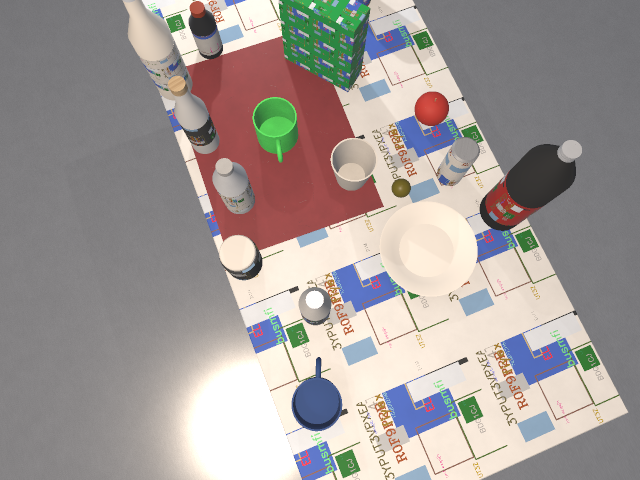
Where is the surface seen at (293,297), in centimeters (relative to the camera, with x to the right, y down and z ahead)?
(-5.3, 11.5, 102.5)

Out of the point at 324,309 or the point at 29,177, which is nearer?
the point at 324,309

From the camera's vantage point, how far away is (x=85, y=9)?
208.5cm

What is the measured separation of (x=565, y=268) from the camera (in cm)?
183.2

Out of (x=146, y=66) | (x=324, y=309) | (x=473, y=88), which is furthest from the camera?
(x=473, y=88)

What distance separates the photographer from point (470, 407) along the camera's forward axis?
3.199ft

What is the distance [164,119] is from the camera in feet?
6.459

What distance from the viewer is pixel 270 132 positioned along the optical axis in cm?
110.5

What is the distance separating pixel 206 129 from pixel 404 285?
0.496 m

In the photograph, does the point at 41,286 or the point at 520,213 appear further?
the point at 41,286

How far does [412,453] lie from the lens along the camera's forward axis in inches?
37.61

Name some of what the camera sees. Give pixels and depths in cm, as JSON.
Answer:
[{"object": "bottle", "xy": [193, 117], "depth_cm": 95.2}, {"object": "can", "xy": [458, 161], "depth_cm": 95.8}]

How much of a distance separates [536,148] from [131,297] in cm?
144.6

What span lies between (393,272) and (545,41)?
154.4 cm

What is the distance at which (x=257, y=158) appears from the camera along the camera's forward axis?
1095 millimetres

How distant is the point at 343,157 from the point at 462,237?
293mm

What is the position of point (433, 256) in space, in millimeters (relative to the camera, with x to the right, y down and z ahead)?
(230, 34, 1041)

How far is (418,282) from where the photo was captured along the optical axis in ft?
3.352
